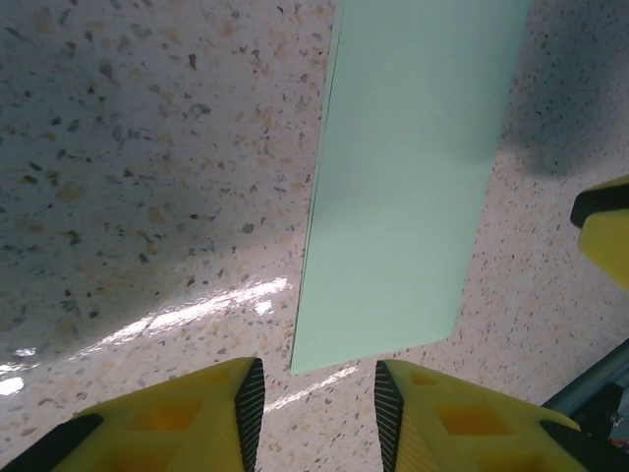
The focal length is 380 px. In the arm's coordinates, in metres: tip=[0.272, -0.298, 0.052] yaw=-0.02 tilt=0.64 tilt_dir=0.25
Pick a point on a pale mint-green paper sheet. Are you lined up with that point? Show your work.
Pale mint-green paper sheet: pixel (420, 73)
Going straight down, the gripper lands at: (247, 308)
Gap right in the picture ~ 0.072 m
Gap up in the picture ~ 0.074 m
Picture right, in the arm's axes = (cos(yaw), sin(yaw)) = (cos(-0.02), sin(-0.02)) = (1.000, -0.020)
Picture up, in the arm's axes = (-sin(yaw), cos(yaw)) = (0.020, 1.000)
Move = gap right * picture right + gap up * picture up = 0.072 * (1.000, -0.020) + 0.074 * (0.020, 1.000) = (0.073, 0.073) m
Goal = tip + move = (0.272, -0.298) + (0.073, 0.073) = (0.345, -0.225) m
Distance to move = sqrt(0.073**2 + 0.073**2) = 0.103 m
Lined up (within 0.02 m)? 0.103 >= 0.02, so no
